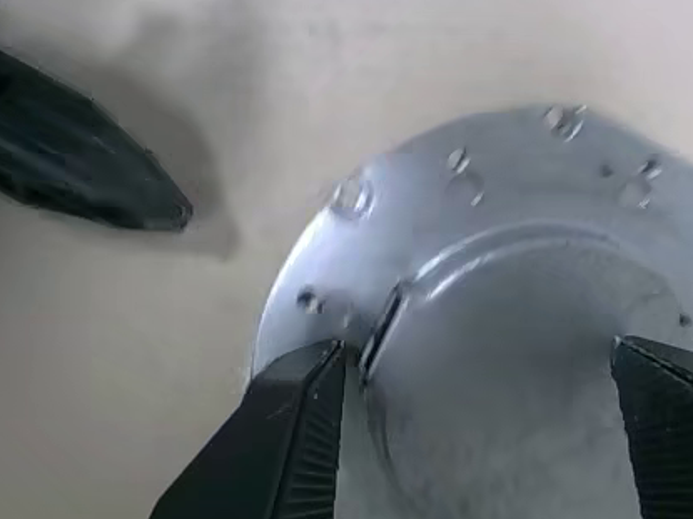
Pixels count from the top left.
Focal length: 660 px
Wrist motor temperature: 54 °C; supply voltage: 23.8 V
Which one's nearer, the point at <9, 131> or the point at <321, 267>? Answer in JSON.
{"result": "point at <321, 267>"}
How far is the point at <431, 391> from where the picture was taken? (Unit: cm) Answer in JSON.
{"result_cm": 10.0}
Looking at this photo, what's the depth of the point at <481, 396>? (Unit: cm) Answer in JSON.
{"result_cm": 10.0}
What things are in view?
There is a round silvery object, two dark gripper fingers, a dark pointed object and a pale surface.
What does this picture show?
A close-up of a round, silvery object with small holes near its rim, on a pale surface, with dark gripper fingers reaching in at the bottom and a dark pointed object at the left.
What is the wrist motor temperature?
54 °C
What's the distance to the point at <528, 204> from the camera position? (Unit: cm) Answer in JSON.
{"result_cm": 10.4}
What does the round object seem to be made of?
Shiny grey metal
